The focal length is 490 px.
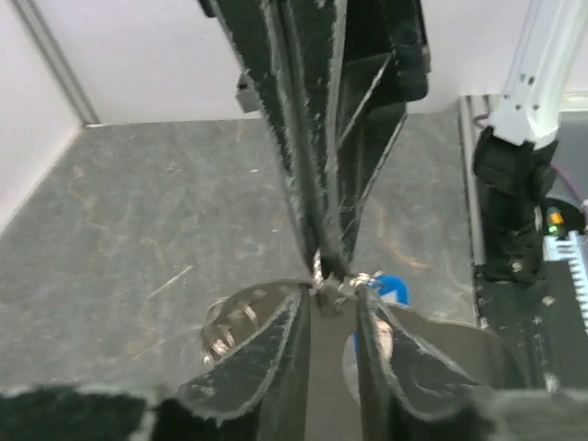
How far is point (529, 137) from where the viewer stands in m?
0.485

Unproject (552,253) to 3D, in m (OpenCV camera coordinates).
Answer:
(0.320, 0.041, 0.571)

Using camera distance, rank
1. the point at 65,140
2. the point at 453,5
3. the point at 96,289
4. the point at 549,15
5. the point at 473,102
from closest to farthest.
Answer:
1. the point at 549,15
2. the point at 96,289
3. the point at 453,5
4. the point at 473,102
5. the point at 65,140

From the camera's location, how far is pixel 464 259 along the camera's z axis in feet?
1.944

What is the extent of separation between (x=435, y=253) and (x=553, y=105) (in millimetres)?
225

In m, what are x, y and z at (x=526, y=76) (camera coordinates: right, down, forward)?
(0.233, -0.144, 0.468)

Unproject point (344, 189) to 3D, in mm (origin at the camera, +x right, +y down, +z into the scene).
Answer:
(15, -9, 145)

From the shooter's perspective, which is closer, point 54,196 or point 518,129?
point 518,129

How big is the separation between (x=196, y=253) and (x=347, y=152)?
553 millimetres

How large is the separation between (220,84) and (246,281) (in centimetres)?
43.5

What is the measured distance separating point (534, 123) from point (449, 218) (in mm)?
194

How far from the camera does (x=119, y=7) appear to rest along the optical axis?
838 mm

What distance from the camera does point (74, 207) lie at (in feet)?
2.621

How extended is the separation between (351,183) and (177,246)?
576 mm

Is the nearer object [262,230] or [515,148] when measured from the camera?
[515,148]

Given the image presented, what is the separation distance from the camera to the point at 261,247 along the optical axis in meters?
0.666

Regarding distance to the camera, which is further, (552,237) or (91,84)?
(91,84)

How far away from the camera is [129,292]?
2.137ft

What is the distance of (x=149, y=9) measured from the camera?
83.2 centimetres

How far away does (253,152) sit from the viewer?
32.45 inches

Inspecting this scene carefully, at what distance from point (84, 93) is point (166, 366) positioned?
63.8cm

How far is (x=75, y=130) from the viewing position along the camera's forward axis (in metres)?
0.971

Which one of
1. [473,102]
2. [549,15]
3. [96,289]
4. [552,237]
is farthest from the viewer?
[473,102]
